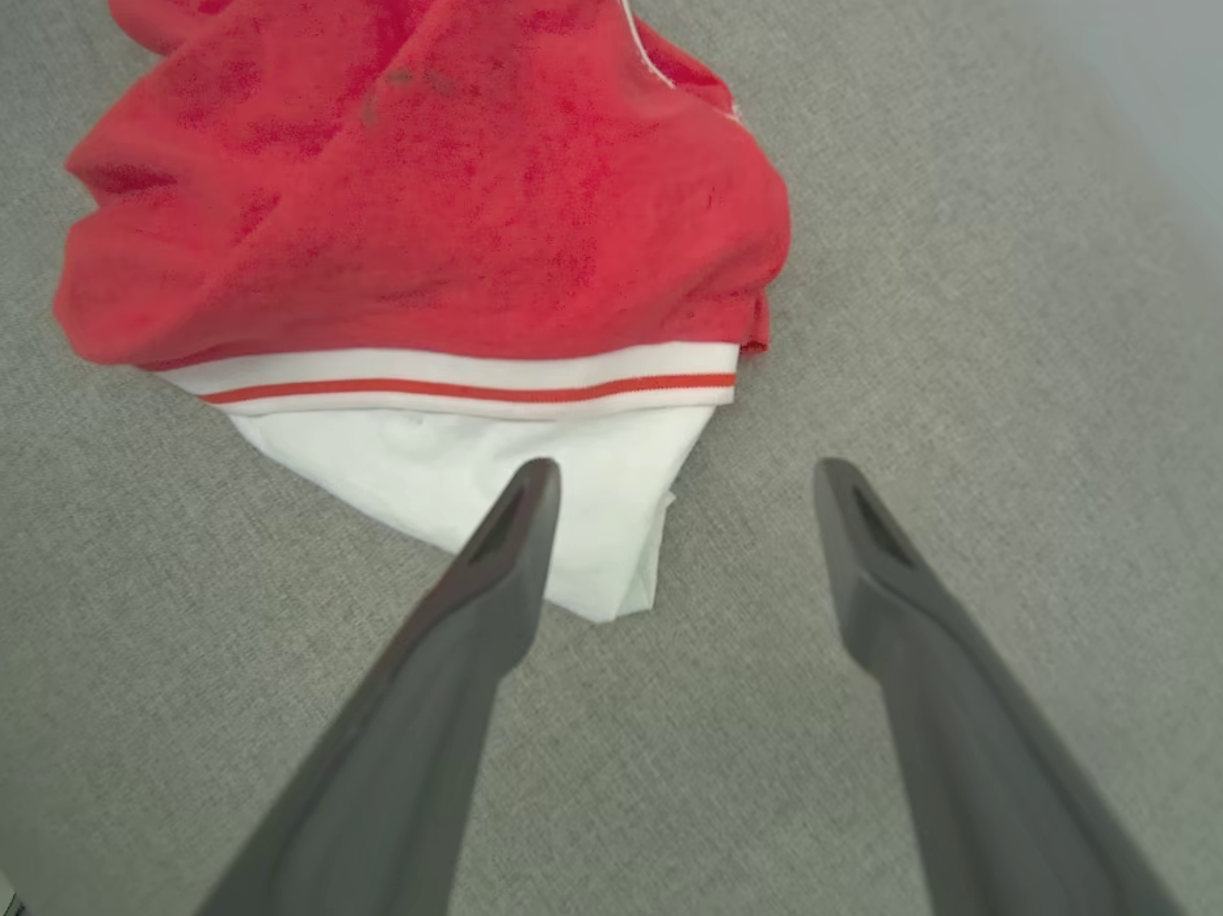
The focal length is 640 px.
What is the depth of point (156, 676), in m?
0.175
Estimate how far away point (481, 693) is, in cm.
7.6
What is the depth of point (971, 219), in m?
0.244
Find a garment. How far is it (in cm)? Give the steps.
Position in the image: (438, 189)
Edge pixels: (133, 87), (736, 356)
Span in pixels = √((736 − 133)² + (356 − 87)²) = 660 px
True span ≈ 15.9 cm
Distance = focal length × true span ÷ span in pixels = 640 × 15.9 ÷ 660 = 15.4 cm
